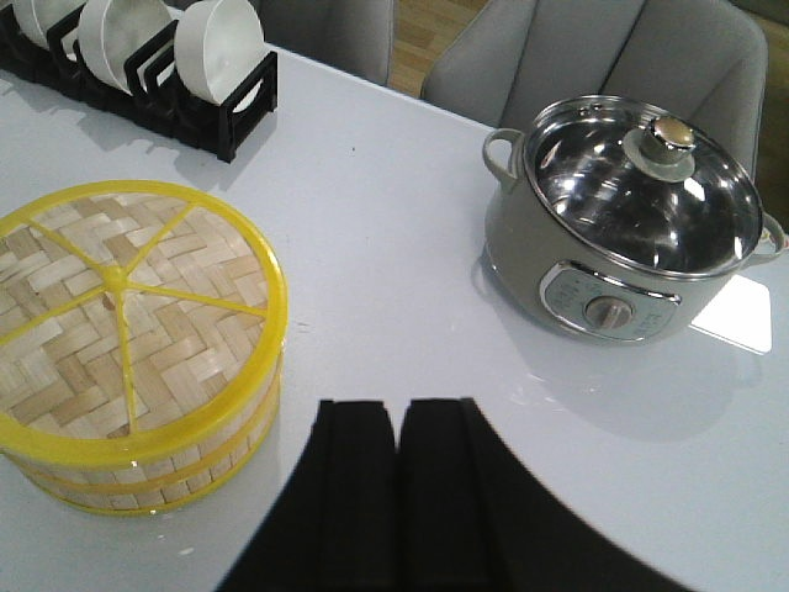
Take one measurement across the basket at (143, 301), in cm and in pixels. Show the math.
Physical size: about 24.9 cm
Edge pixels: (143, 181), (143, 512)
Size in pixels = 512 - 181 = 331 px
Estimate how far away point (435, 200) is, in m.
0.728
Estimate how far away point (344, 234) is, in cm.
67.3
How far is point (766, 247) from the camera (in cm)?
61.1
